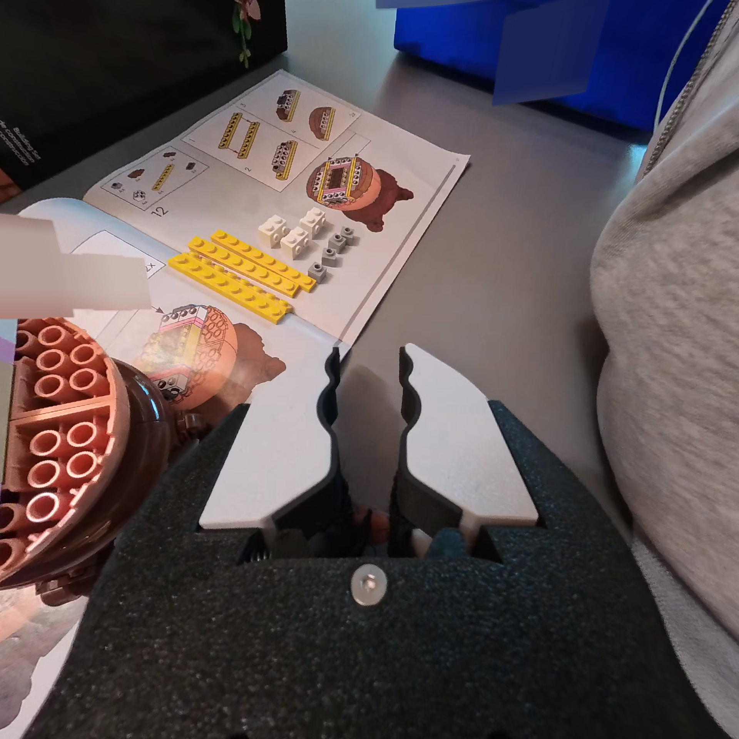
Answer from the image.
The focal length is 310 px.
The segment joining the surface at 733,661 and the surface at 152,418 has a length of 9.5 inches.
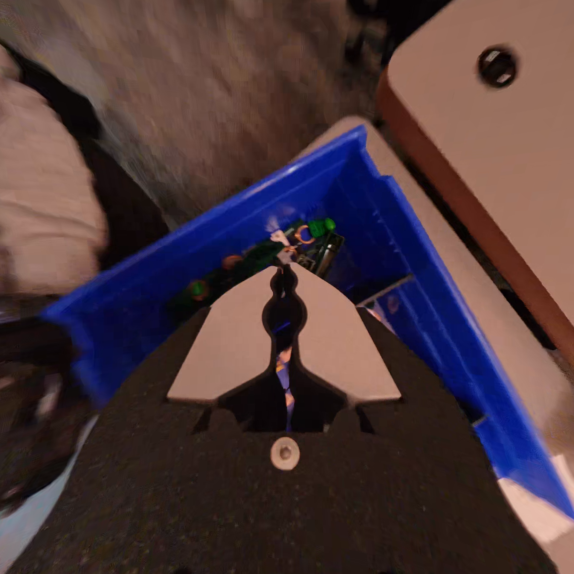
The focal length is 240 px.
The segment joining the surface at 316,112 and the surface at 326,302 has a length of 40.3 inches.
